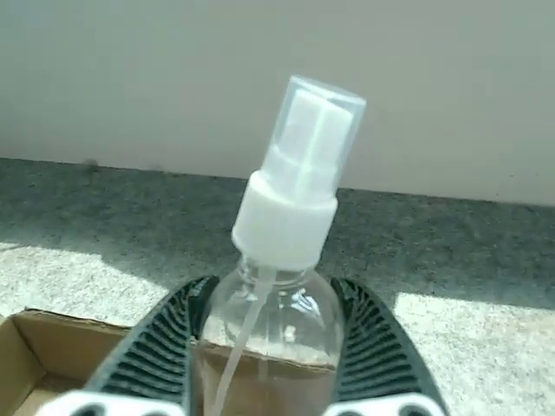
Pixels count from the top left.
What depth would a depth sensor at the camera report for the spot at <301, 306>? (Unit: m) Answer in a sentence.
In this image, the depth of the spot at <301, 306> is roughly 0.100 m.
Give the depth of the spot at <433, 106> relative to the camera. (Unit: m) Answer in a sentence.
From where the picture was taken, the spot at <433, 106> is about 0.272 m away.
Which object lies further away from the lens, the spot at <485, 271> or the spot at <542, 224>? Answer in a sentence.
Given the spot at <485, 271> and the spot at <542, 224>, the farther one from the lens is the spot at <542, 224>.
Q: distance between the spot at <219, 368> and the spot at <407, 327>? (Unit: m) Answer in a sentence.
Between the spot at <219, 368> and the spot at <407, 327>, the distance is 0.140 m.
How far away from the viewer does the spot at <447, 328> sit? (Unit: m) Answer in a sentence.
Seen from the camera, the spot at <447, 328> lies at a depth of 0.210 m.
Please tell me the depth of the spot at <407, 327> as seen from the camera. (Unit: m) Answer in a sentence.
The spot at <407, 327> lies at roughly 0.211 m from the camera.
Need depth of the spot at <219, 368> from the camera. (Unit: m) Answer in a sentence.
Looking through the camera, the spot at <219, 368> is about 0.100 m away.
What distance is there between the spot at <301, 306> and the spot at <542, 224>? (Unit: m) Answer in a sentence.
The direct distance between the spot at <301, 306> and the spot at <542, 224> works out to 0.256 m.
